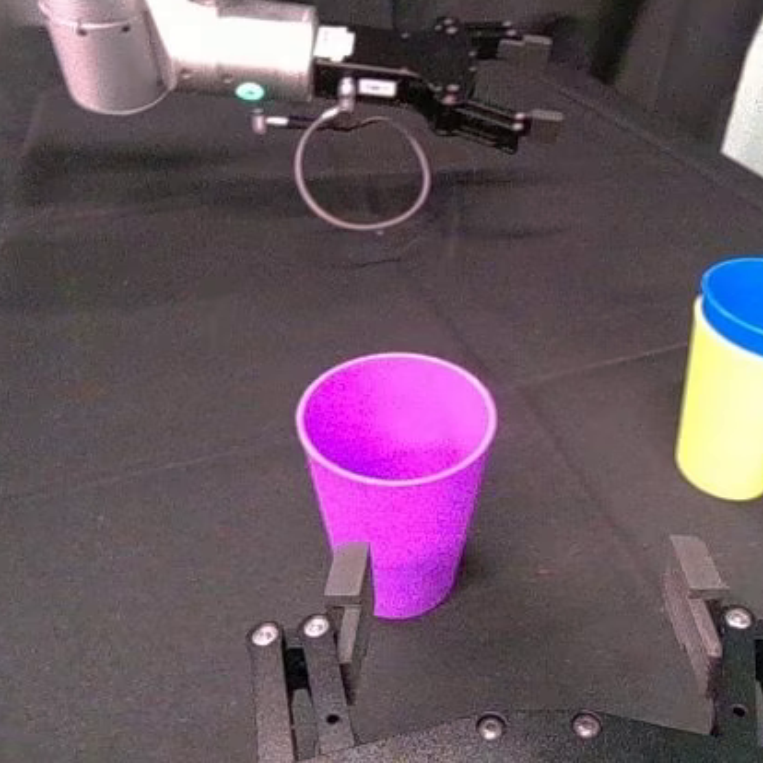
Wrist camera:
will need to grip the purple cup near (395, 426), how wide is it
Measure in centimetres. Around 6 centimetres.
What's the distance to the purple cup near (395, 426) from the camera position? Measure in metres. Around 0.28 metres.
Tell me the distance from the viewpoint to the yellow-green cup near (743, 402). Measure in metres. Around 0.29 metres.
